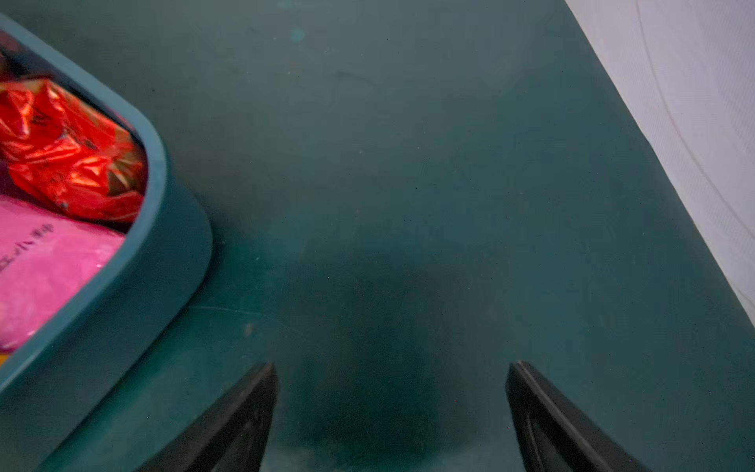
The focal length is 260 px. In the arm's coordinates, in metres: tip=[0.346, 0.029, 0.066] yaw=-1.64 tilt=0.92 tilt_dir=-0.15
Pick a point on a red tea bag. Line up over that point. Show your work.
Red tea bag: at (70, 159)
Going straight down, the gripper lands at: (369, 379)
Gap right in the picture ~ -0.134 m
Gap up in the picture ~ 0.077 m
Picture right, in the arm's axes = (cos(yaw), sin(yaw)) = (cos(-1.64), sin(-1.64)) = (-0.069, -0.998)
Picture up, in the arm's axes = (-sin(yaw), cos(yaw)) = (0.998, -0.069)
Move = gap right * picture right + gap up * picture up = -0.134 * (-0.069, -0.998) + 0.077 * (0.998, -0.069) = (0.086, 0.128) m
New position = tip + move = (0.346, 0.029) + (0.086, 0.128) = (0.432, 0.157) m
Distance to move = sqrt(0.086**2 + 0.128**2) = 0.154 m
Lined up already (within 0.02 m)? 0.154 >= 0.02, so no
